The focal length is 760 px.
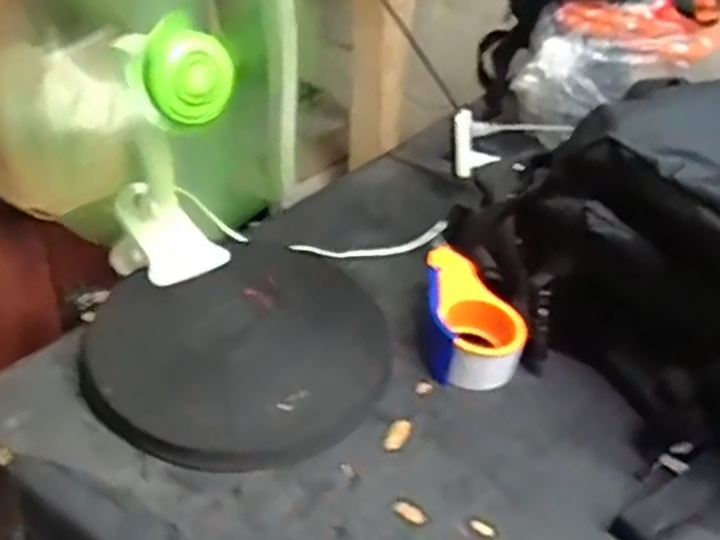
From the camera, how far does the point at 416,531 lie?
566 millimetres

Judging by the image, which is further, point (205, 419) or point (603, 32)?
point (603, 32)

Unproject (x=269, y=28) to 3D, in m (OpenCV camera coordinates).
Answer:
(-0.159, -0.422, 1.320)

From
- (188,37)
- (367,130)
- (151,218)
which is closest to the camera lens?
(188,37)

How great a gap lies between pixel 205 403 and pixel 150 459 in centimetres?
6.7

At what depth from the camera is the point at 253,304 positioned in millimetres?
746

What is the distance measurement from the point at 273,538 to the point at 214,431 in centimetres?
10.7

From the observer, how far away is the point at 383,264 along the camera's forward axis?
869mm

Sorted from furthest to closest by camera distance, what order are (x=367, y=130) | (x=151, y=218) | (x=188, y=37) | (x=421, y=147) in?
(x=367, y=130) > (x=421, y=147) > (x=151, y=218) > (x=188, y=37)

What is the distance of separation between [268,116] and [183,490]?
3.117ft

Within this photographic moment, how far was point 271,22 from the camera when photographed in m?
1.316

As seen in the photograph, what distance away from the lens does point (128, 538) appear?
547 mm

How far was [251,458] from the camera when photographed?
1.993ft

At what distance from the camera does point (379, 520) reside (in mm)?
572

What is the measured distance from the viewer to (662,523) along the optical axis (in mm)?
574

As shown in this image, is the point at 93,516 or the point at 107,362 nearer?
the point at 93,516

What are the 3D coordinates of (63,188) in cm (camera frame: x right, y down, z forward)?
(-46.0, -12.7, 117.4)

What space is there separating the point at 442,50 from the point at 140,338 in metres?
1.227

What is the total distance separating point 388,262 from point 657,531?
16.22 inches

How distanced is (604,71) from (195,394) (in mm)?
678

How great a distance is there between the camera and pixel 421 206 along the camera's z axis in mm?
970

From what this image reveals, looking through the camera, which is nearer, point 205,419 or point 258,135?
point 205,419

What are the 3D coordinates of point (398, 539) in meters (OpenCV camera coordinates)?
(0.028, 0.200, 0.560)
